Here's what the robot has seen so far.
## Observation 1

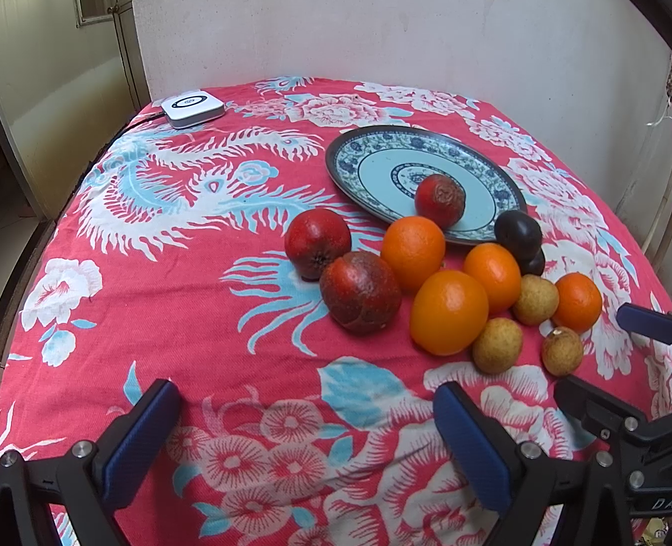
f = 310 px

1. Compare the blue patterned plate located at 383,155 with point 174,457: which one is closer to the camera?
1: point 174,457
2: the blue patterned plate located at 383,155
1
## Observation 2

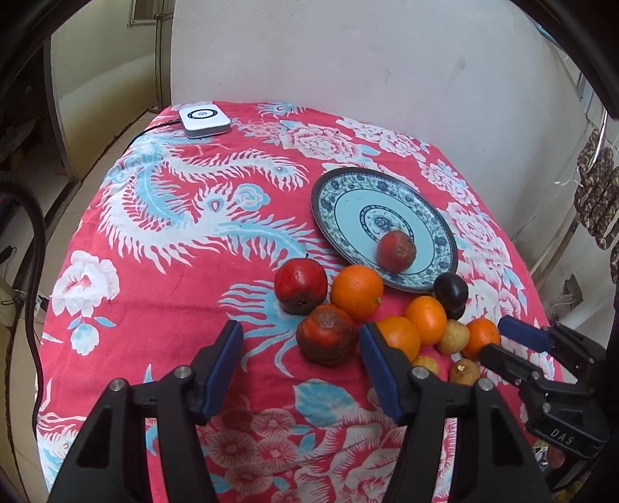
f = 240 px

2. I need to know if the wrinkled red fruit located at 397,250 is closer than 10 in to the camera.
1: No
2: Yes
2
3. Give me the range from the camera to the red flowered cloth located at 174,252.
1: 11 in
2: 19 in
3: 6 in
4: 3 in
3
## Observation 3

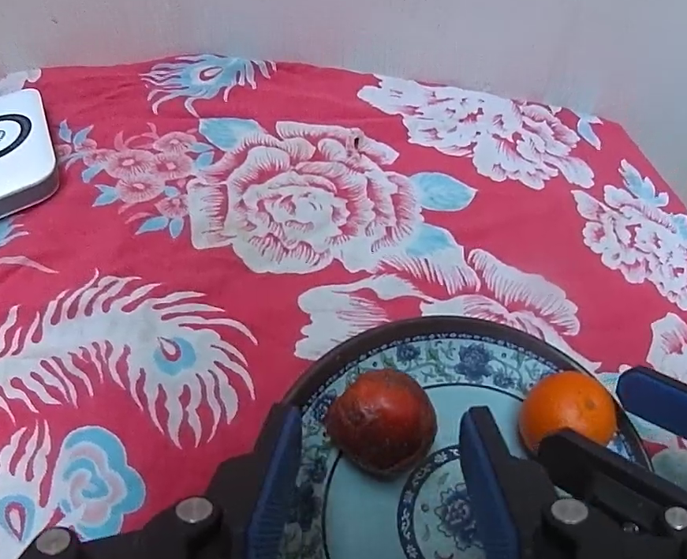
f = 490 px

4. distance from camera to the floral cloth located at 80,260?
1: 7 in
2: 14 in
1
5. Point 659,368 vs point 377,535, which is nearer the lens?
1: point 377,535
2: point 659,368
1
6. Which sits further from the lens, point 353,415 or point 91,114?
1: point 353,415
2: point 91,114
2
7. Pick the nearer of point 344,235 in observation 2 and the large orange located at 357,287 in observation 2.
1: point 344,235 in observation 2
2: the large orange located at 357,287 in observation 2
2
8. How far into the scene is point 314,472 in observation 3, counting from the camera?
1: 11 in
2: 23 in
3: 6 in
3
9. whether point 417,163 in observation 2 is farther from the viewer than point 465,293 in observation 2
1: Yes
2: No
1
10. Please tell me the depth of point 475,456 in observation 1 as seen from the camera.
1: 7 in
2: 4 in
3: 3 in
3
